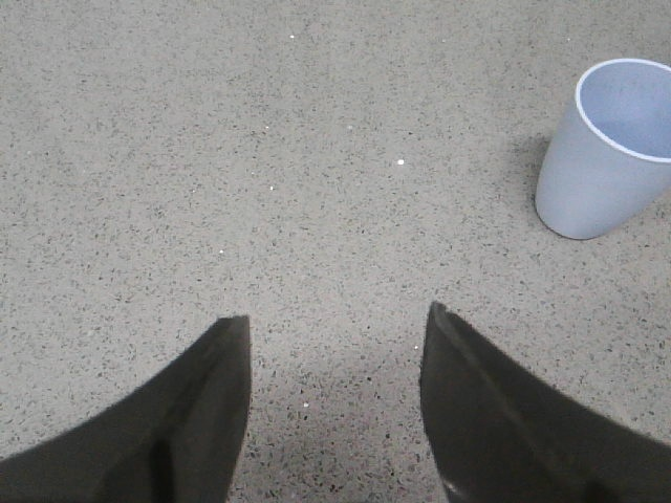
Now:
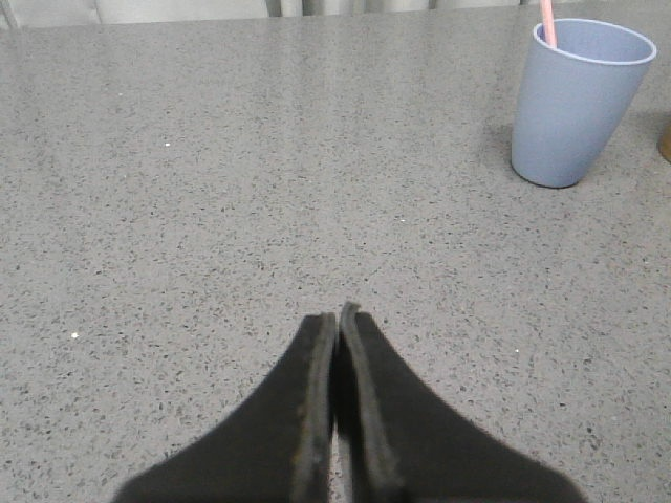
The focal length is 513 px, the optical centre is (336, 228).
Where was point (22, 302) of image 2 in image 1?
[30, 414]
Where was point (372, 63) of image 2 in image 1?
[385, 31]
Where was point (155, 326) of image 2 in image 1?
hidden
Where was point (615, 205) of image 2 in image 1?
[642, 265]
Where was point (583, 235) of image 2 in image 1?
[601, 310]
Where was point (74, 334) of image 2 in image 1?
hidden
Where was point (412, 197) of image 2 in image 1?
[421, 256]
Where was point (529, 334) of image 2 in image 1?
hidden
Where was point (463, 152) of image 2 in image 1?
[482, 183]
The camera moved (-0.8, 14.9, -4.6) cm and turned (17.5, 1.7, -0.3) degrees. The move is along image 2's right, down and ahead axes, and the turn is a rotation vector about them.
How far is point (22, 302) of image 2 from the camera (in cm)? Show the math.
Match in image 1: (30, 414)
Lens distortion: small
With the camera's turn undone = (30, 414) rotated by (-17.5, -1.7, 0.3) degrees = (-52, 625)
Shift in y = 625 − 302 = 323 px
Pixels from centre = 625 − 228 = 397 px
Depth = (focal length × move down − pixels from centre × move ahead) / shift = (513 × 14.9 − 397 × (-4.6)) / 323 = (7643.7 − (-1826.2)) / 323 = 9469.9 / 323 = 29.3 cm
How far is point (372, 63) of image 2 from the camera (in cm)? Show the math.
Match in image 1: (385, 31)
Lens distortion: small
With the camera's turn undone = (385, 31) rotated by (-17.5, -1.7, 0.3) degrees = (367, 197)
Shift in y = 197 − 63 = 134 px
Pixels from centre = 197 − 228 = -31 px
Depth = (focal length × move down − pixels from centre × move ahead) / shift = (513 × 14.9 − (-31) × (-4.6)) / 134 = (7643.7 − 142.6) / 134 = 7501.1 / 134 = 56.0 cm
